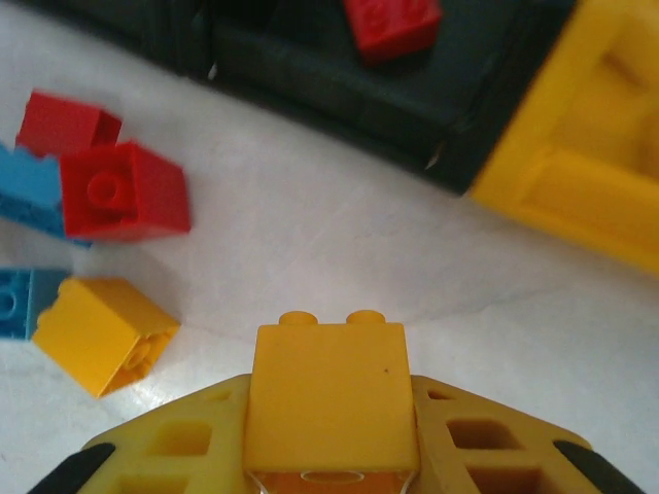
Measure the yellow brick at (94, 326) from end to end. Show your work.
Actual span ~ 5.0 cm
Opposite edges: (58, 297), (149, 370)
Apparent span = sqrt((149 - 58)**2 + (370 - 297)**2) = 117 px
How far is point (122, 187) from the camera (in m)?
0.151
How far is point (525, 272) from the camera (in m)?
0.165
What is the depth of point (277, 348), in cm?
8.4
